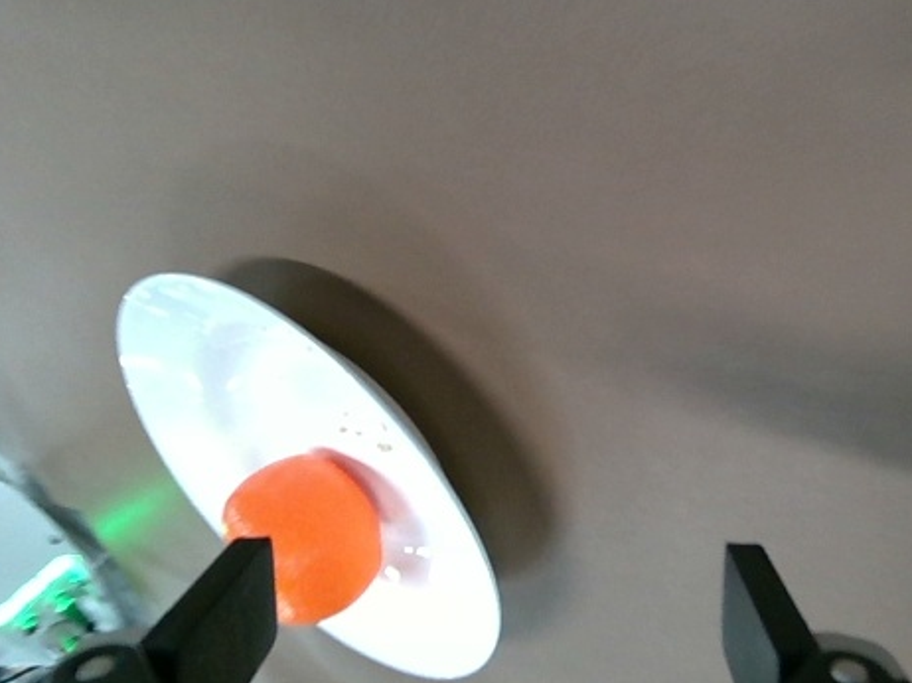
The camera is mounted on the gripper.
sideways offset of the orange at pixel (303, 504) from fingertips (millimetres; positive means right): -96
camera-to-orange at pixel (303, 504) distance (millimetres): 328
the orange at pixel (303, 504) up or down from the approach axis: down
